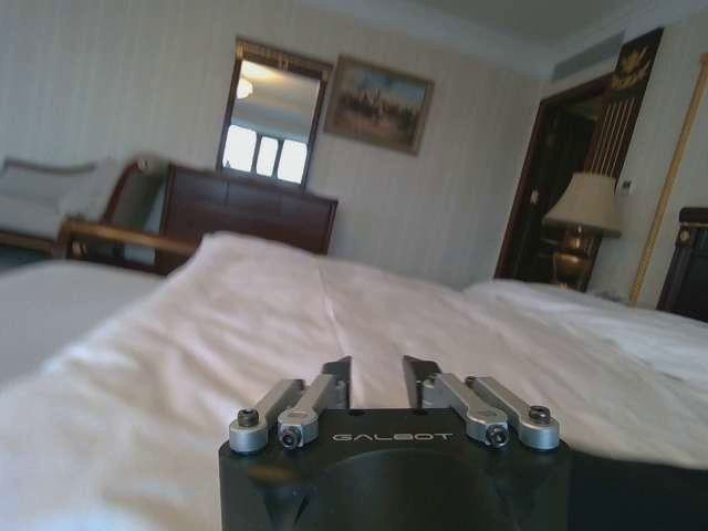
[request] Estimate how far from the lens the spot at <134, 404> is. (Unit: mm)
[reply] It's roughly 330 millimeters from the lens.
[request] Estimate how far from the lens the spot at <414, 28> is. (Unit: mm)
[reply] It's roughly 3438 millimeters from the lens.
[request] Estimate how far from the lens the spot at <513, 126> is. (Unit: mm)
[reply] It's roughly 3720 millimeters from the lens.
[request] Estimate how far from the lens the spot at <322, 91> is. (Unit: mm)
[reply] It's roughly 3363 millimeters from the lens.
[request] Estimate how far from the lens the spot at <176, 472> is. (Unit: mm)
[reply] It's roughly 270 millimeters from the lens.
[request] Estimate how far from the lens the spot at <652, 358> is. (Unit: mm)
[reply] It's roughly 1013 millimeters from the lens.
